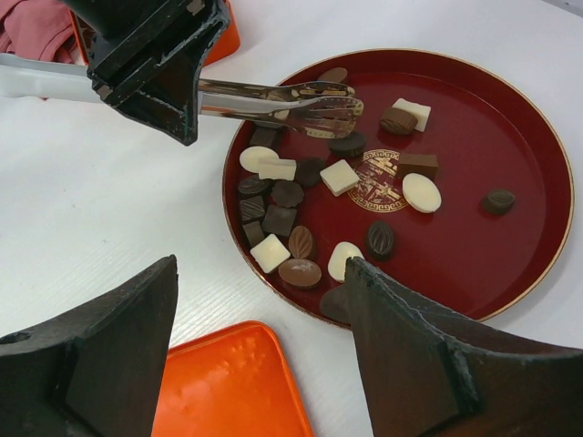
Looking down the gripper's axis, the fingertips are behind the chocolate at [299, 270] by 9.5 cm.
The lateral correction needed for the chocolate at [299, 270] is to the right.
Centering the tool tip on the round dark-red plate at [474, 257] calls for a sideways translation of 17.8 cm right.
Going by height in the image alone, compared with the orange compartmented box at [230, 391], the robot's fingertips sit higher.
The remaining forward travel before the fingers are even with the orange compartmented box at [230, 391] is 1.0 cm.
